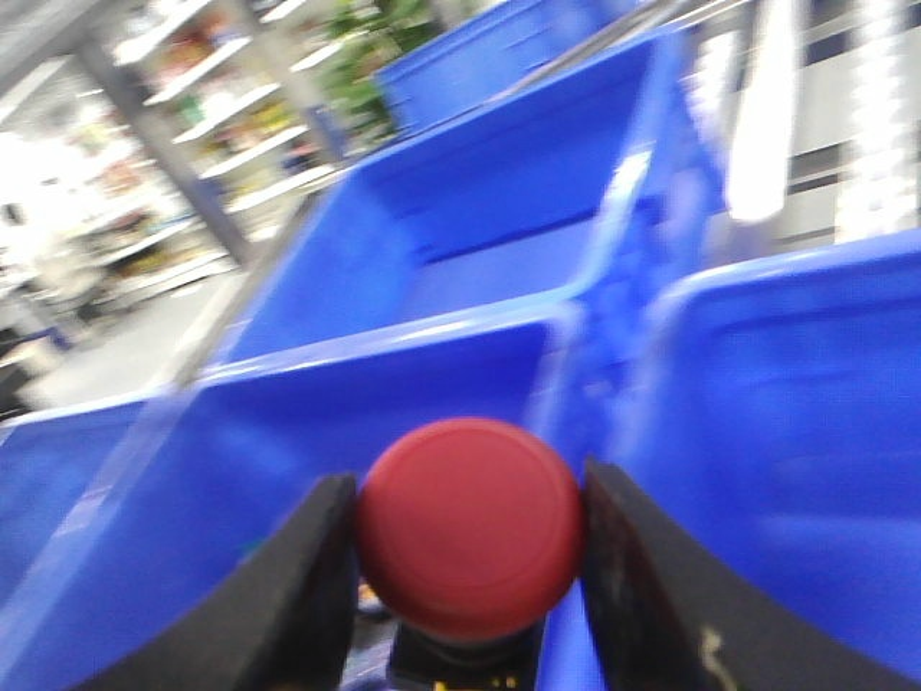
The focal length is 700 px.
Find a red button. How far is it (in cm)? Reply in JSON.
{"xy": [471, 504], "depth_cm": 10.1}
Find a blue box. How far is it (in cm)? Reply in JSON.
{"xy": [241, 446], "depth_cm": 69.4}
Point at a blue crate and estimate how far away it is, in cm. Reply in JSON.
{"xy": [774, 402], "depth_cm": 40.7}
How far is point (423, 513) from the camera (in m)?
0.10
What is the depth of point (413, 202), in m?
0.83
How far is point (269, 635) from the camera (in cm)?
7.1
